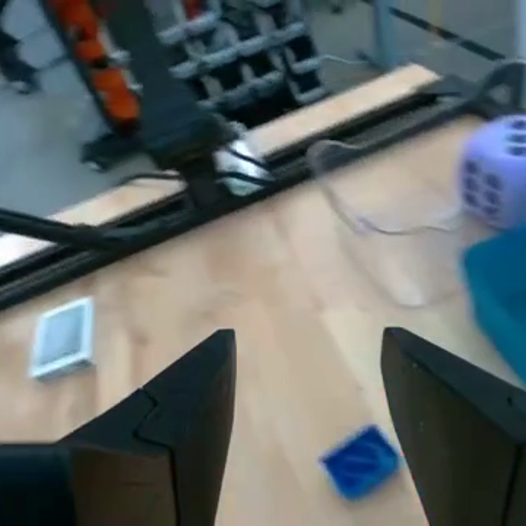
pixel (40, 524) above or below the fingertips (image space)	below
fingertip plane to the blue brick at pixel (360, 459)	16.7 centimetres
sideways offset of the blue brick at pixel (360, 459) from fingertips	5.8 centimetres to the right
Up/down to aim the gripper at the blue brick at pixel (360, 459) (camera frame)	down
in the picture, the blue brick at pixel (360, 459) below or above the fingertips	below
